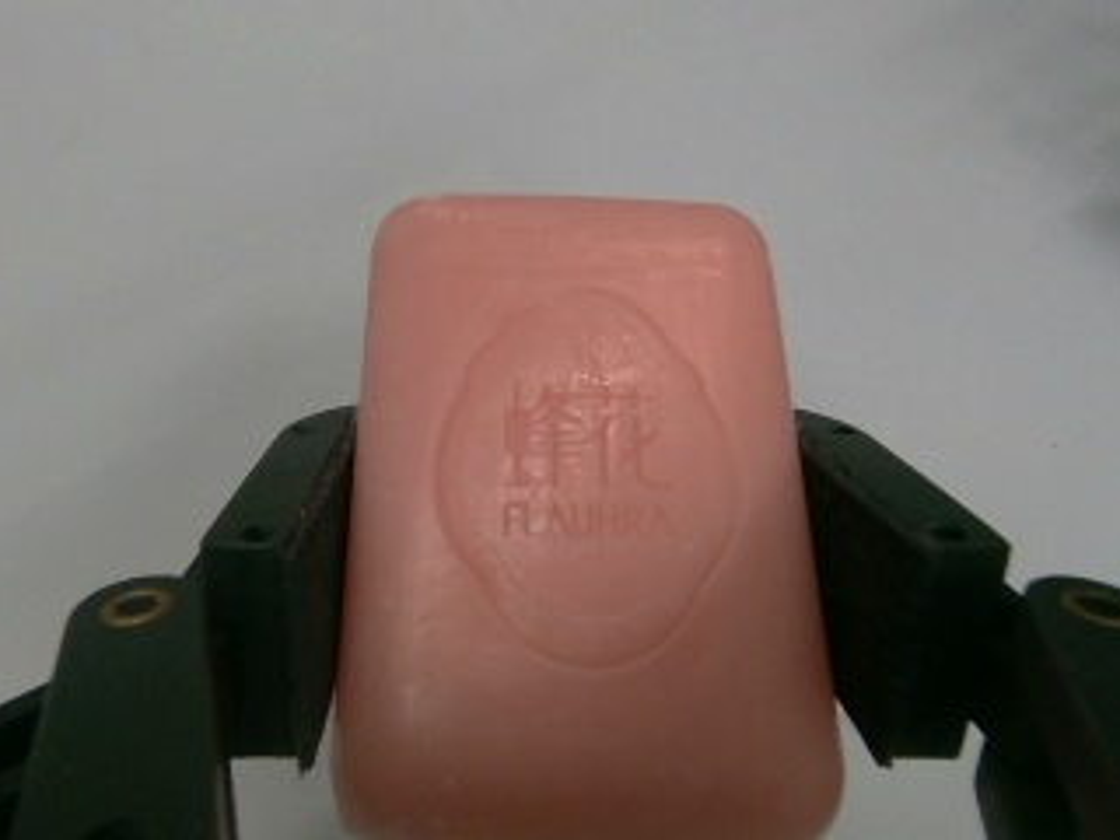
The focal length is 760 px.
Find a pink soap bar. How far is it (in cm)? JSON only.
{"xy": [589, 694], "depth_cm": 7.4}
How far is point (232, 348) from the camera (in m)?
0.171
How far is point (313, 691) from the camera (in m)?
0.076
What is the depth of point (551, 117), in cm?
20.7
